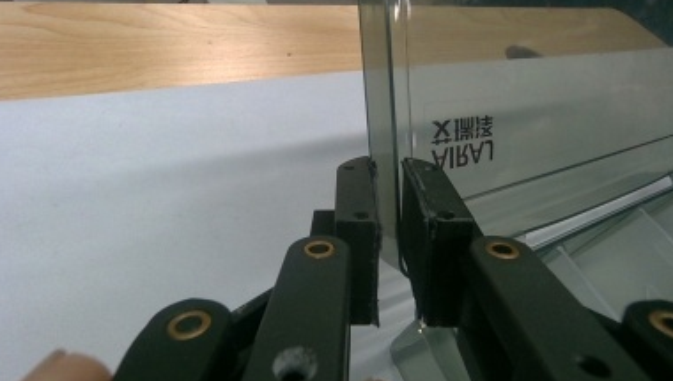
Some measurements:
Along the camera's viewing axis, the spot at [523, 252] is 7.1 centimetres out.
Between the spot at [324, 112] and the spot at [392, 71], the nearer to the camera turns out to be the spot at [392, 71].
In camera coordinates, the spot at [252, 241] has a depth of 13.8 centimetres.
